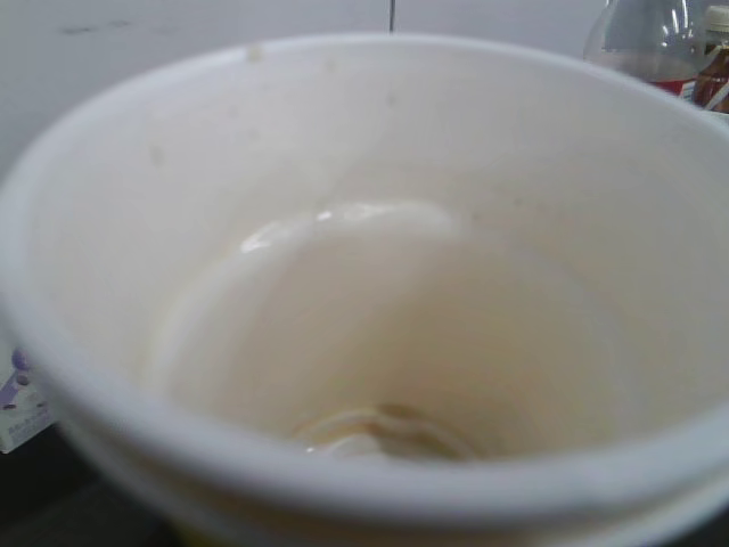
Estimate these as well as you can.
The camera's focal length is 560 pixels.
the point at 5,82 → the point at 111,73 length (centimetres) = 5.9
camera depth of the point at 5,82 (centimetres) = 31.8
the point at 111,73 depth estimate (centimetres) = 35.5
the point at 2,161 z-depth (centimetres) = 33.2
